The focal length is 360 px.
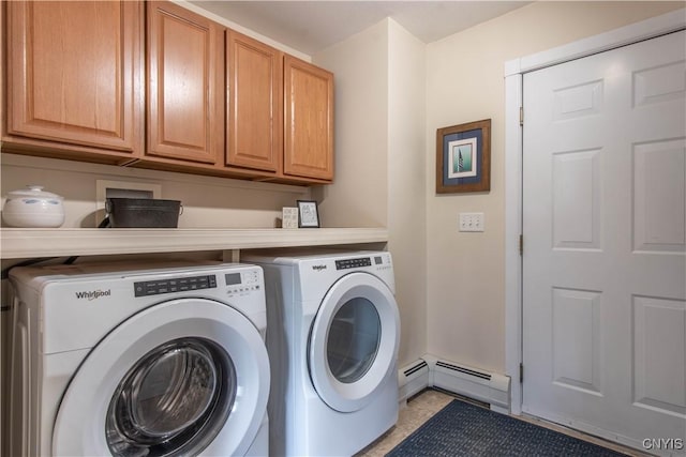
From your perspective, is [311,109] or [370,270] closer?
[370,270]

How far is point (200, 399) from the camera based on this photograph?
124 centimetres

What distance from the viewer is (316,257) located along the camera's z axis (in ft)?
5.10

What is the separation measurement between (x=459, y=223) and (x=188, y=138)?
160cm

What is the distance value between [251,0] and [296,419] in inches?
80.4

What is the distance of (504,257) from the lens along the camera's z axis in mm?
2057

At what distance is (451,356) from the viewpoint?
2.29m

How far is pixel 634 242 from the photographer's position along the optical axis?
1.68 meters

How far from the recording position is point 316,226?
7.26ft

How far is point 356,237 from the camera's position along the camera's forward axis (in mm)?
1921

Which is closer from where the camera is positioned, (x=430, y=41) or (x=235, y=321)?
(x=235, y=321)

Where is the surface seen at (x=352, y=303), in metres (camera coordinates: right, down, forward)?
(0.04, 0.36, 1.72)

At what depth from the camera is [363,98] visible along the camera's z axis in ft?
7.23

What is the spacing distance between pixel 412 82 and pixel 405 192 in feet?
2.31

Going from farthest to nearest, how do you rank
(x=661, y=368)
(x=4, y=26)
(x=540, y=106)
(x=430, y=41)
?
(x=430, y=41)
(x=540, y=106)
(x=661, y=368)
(x=4, y=26)

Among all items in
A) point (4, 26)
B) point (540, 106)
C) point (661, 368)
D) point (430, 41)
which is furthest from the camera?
point (430, 41)

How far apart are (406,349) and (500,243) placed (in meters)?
0.86

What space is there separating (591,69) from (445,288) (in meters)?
1.42

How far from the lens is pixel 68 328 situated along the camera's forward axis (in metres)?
0.88

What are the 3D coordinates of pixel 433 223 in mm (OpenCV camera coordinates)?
(599, -35, 2354)

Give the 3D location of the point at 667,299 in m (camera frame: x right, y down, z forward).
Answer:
(1.45, 0.32, 1.60)

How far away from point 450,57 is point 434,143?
1.79 feet

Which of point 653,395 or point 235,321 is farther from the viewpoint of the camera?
point 653,395
